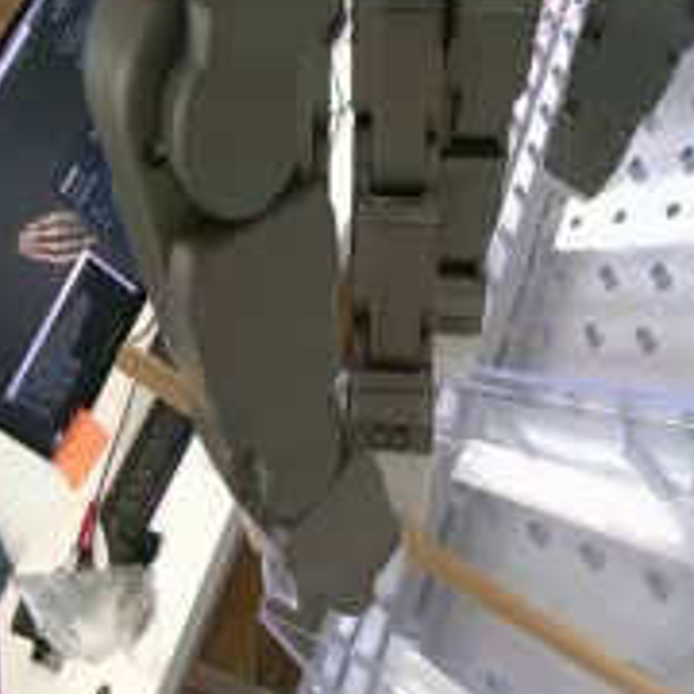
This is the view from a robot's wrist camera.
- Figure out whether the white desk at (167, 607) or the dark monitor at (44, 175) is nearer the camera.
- The white desk
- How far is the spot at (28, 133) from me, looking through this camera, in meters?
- Around 0.790 m
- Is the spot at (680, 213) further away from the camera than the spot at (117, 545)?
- No
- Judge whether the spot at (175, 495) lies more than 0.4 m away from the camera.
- Yes
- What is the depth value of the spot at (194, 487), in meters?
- Around 0.646 m
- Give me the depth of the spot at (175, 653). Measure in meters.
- Around 0.527 m
